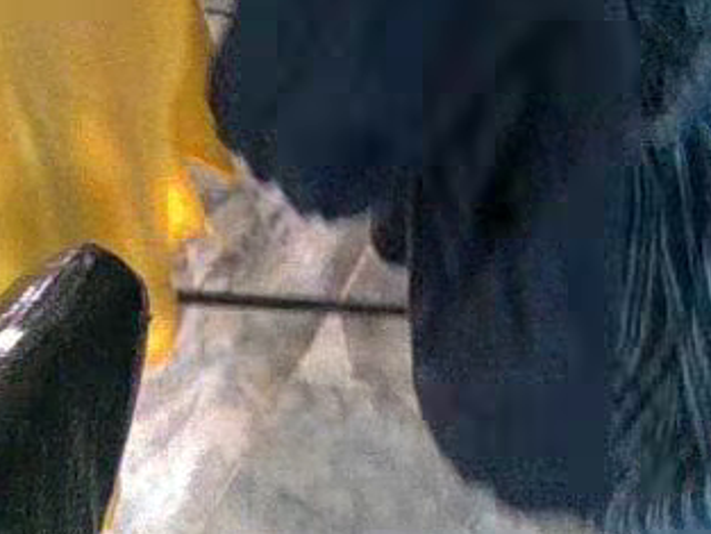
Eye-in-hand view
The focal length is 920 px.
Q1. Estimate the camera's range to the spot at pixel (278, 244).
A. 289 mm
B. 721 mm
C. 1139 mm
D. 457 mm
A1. C. 1139 mm

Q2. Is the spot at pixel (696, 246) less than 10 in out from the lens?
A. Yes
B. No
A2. B. No

